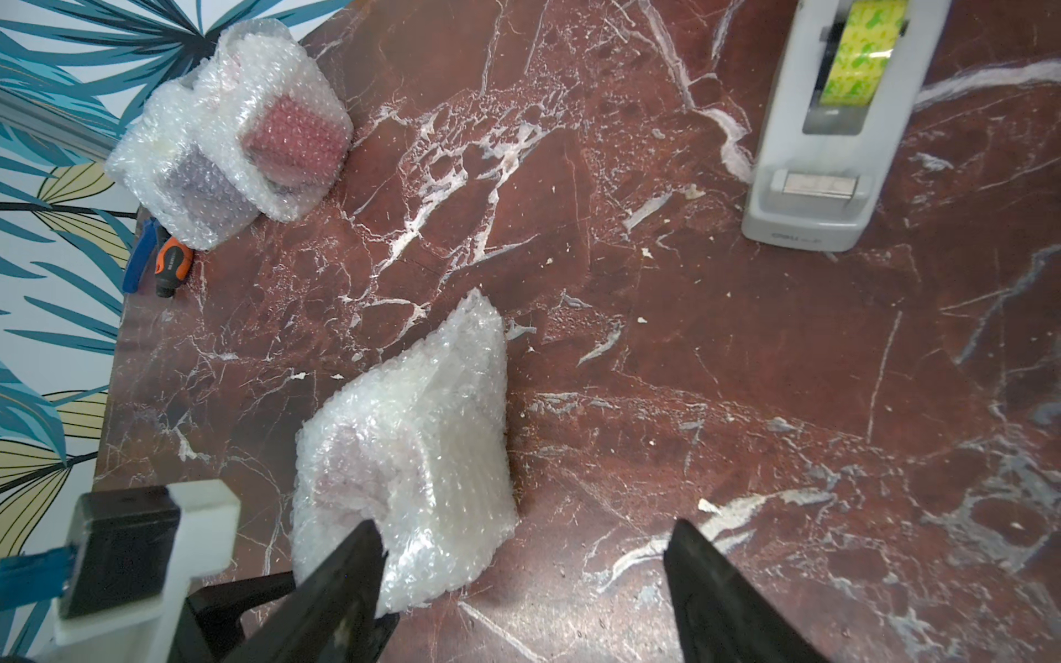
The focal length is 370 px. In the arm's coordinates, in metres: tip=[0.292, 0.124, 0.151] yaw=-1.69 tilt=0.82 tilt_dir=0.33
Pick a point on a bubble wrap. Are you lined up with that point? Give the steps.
Bubble wrap: pixel (403, 461)
Going straight down, the gripper lands at: (625, 478)
Gap right in the image ~ -0.096 m
Gap up in the image ~ 0.010 m
Image right, in the arm's axes = (cos(yaw), sin(yaw)) = (cos(-1.69), sin(-1.69)) = (-0.119, -0.993)
Image up, in the arm's axes = (-sin(yaw), cos(yaw)) = (0.993, -0.119)
Move = gap right * image right + gap up * image up = -0.096 * (-0.119, -0.993) + 0.010 * (0.993, -0.119) = (0.021, 0.094) m
Goal = tip + move = (0.292, 0.124) + (0.021, 0.094) = (0.313, 0.218) m
Length of the move = sqrt(0.021**2 + 0.094**2) = 0.096 m
Lined up (within 0.02 m)? 0.096 >= 0.02, so no
